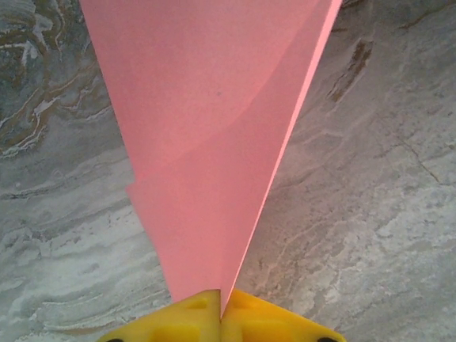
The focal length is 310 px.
Robot, how far are your fingertips from the pink paper at (x=207, y=78)? Report lengths in inches. Just the number.
3.0

